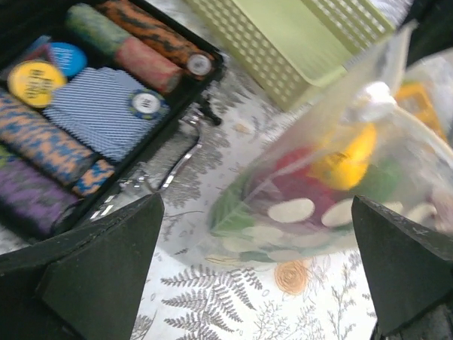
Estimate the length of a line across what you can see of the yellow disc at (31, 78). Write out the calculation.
Real size: about 4.6 cm
Endpoints: (16, 66), (51, 94)
Apparent size = sqrt((51 - 16)^2 + (94 - 66)^2) = 45 px
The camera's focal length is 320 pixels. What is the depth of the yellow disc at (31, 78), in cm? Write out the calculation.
Depth = focal length * real size / apparent size = 320 * 4.6 / 45 = 32.7 cm
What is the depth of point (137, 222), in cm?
12.0
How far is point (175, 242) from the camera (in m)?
0.342
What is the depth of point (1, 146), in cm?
29.4
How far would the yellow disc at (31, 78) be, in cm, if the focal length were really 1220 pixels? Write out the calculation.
Depth = focal length * real size / apparent size = 1220 * 4.6 / 45 = 124.7 cm
